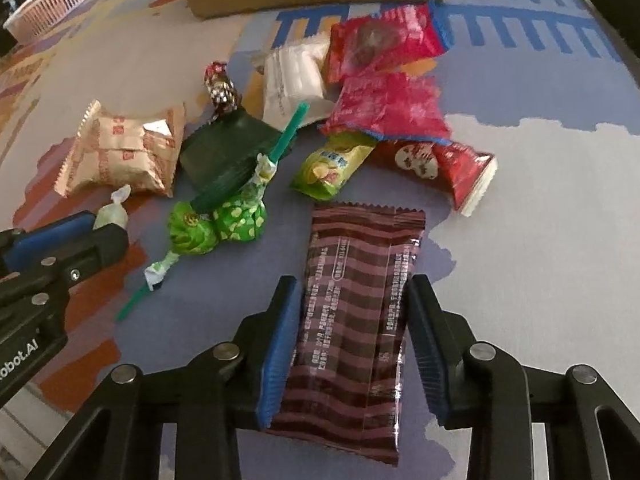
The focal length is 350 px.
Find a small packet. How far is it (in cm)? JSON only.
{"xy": [330, 166], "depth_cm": 15.5}
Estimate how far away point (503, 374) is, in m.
0.065
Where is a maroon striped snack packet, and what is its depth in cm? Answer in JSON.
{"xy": [343, 388], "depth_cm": 9.9}
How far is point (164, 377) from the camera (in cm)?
6.6
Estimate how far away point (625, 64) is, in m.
0.199
